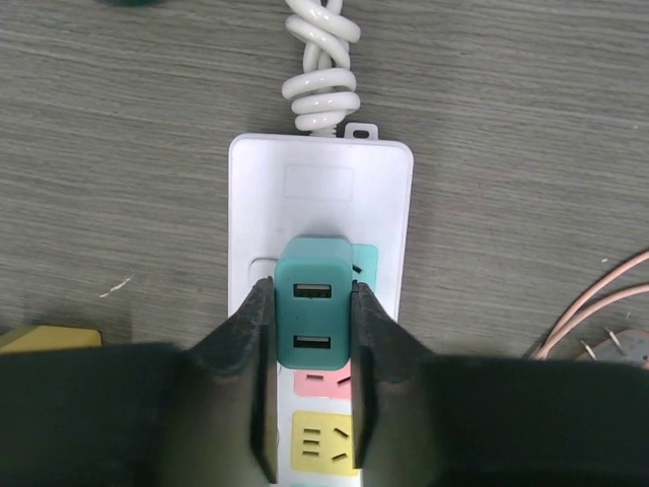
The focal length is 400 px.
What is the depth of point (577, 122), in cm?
18.5
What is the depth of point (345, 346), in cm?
13.1
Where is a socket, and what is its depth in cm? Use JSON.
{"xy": [322, 443], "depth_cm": 19.2}
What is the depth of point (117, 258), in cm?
21.1
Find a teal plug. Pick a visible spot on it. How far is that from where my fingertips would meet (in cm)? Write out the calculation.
Where the fingertips would meet: pixel (318, 291), depth ≈ 14.9 cm
Teal plug: pixel (314, 271), depth ≈ 12.9 cm
Ahead = object depth - fingertip depth = 12.9 - 14.9 = -2.0 cm
Right of the fingertips ≈ -0.1 cm
Down from the fingertips ≈ -0.9 cm
Distance = sqrt(ahead^2 + right^2 + down^2) = sqrt((-2.0)^2 + (-0.1)^2 + (-0.9)^2) = 2.2 cm
